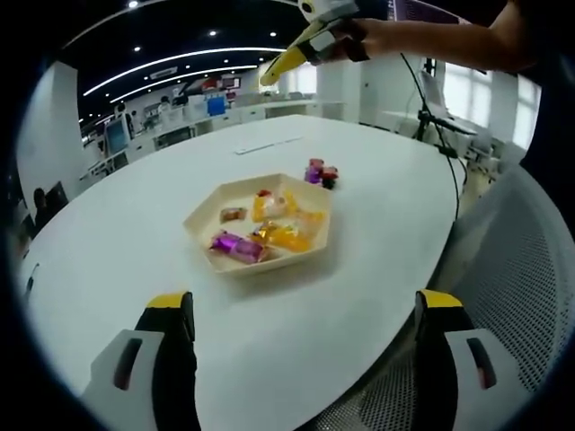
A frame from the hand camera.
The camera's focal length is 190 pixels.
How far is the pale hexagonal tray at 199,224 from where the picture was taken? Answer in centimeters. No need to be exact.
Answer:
It's about 26 cm away.
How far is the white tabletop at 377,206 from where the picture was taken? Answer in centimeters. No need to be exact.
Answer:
It's about 31 cm away.
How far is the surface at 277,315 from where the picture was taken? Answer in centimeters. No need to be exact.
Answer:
It's about 17 cm away.
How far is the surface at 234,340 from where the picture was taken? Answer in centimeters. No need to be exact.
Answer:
It's about 14 cm away.
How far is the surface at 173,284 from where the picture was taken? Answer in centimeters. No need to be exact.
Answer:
It's about 19 cm away.
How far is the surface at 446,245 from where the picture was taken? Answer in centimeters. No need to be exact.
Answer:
It's about 23 cm away.
